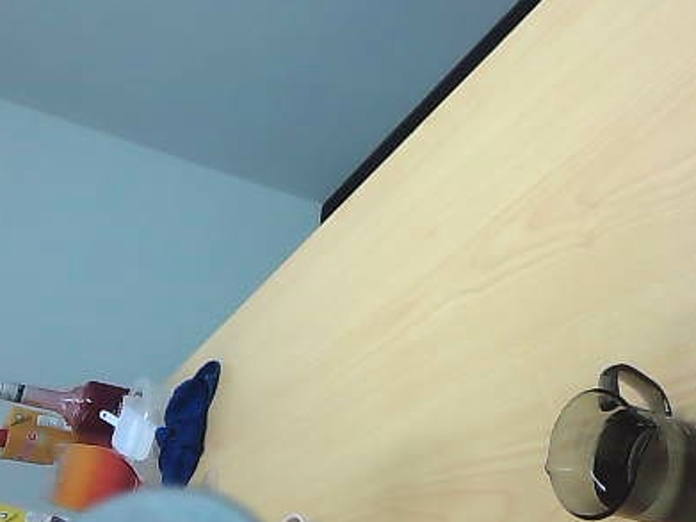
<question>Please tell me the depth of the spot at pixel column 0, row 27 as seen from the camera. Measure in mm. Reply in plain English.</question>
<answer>Measured from the camera, the spot at pixel column 0, row 27 is 2305 mm away.</answer>
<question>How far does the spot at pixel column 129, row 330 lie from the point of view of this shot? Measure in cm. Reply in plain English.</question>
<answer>Looking through the camera, the spot at pixel column 129, row 330 is about 250.4 cm away.</answer>
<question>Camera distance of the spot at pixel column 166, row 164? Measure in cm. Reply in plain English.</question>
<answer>Measured from the camera, the spot at pixel column 166, row 164 is 281.3 cm away.</answer>
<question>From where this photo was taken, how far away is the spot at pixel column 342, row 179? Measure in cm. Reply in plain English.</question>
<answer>In this image, the depth of the spot at pixel column 342, row 179 is roughly 288.2 cm.</answer>
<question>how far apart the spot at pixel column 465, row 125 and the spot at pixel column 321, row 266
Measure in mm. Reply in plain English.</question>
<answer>The distance of the spot at pixel column 465, row 125 from the spot at pixel column 321, row 266 is about 280 mm.</answer>
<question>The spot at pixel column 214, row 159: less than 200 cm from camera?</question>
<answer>No</answer>
